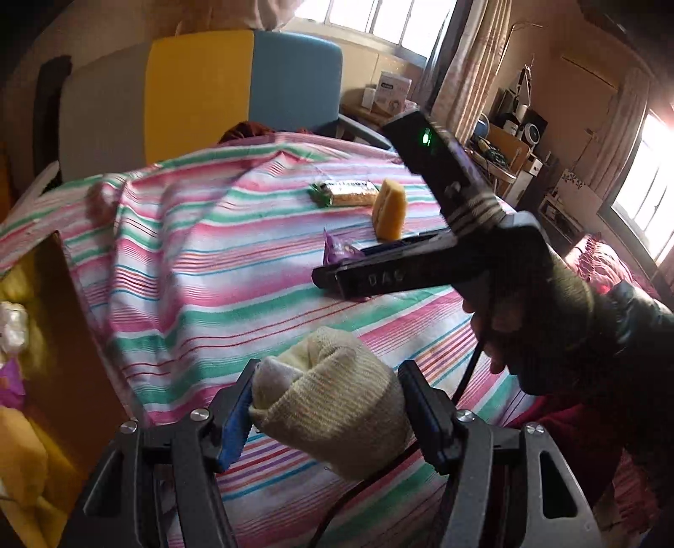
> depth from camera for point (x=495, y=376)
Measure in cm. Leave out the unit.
21.0
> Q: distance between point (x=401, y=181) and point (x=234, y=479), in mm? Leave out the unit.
546
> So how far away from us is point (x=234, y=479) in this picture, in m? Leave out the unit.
0.118
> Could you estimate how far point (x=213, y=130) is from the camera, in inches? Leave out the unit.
27.5
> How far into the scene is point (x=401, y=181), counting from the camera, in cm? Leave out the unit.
48.9
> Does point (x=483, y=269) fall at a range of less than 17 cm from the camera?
Yep.
